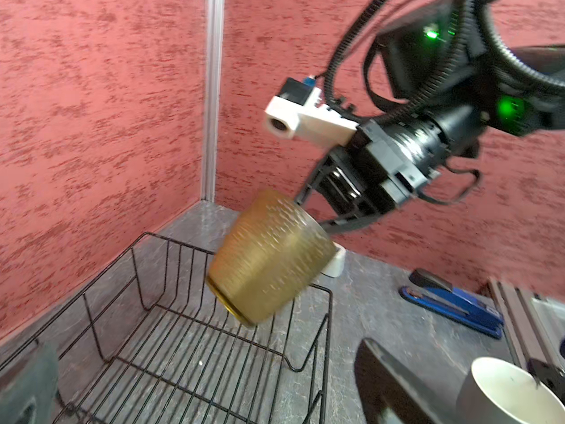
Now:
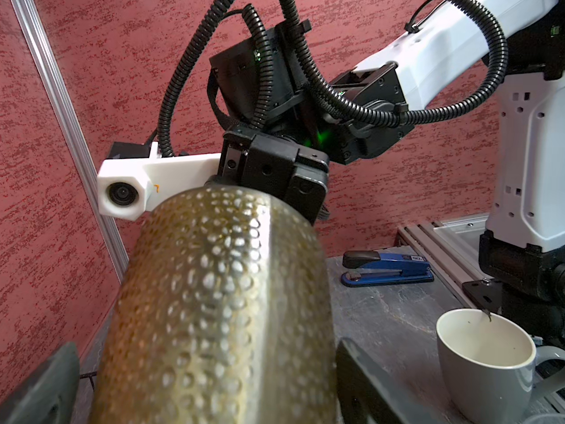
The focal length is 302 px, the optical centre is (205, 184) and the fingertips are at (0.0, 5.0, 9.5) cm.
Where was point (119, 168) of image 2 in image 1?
[281, 107]
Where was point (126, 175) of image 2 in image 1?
[283, 117]
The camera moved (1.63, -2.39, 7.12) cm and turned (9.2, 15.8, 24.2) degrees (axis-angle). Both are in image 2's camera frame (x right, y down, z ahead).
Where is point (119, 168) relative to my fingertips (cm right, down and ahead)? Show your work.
Same point in image 1: (281, 107)
Lens distortion: small, but non-square pixels can throw off triangulation
Depth by eye ≈ 19.7 cm
Right of the camera = (x - centre x) * depth / focal length = (119 - 205) * 19.7 / 302 = -5.6 cm
Down from the camera = (y - centre y) * depth / focal length = (168 - 184) * 19.7 / 302 = -1.0 cm
From the fingertips = (right, down, depth) - fingertips = (-5.6, -1.0, 19.7) - (0.0, 5.0, 9.5) = (-5.6, -6.0, 10.2) cm
Between the fingers? no
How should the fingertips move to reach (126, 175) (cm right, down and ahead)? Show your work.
Same point in image 1: (283, 117)
Lens distortion: small, but non-square pixels can throw off triangulation
Depth by eye ≈ 19.2 cm
Right of the camera = (x - centre x) * depth / focal length = (126 - 205) * 19.2 / 302 = -5.0 cm
Down from the camera = (y - centre y) * depth / focal length = (175 - 184) * 19.2 / 302 = -0.6 cm
From the fingertips = (right, down, depth) - fingertips = (-5.0, -0.6, 19.2) - (0.0, 5.0, 9.5) = (-5.0, -5.6, 9.7) cm
Between the fingers? no
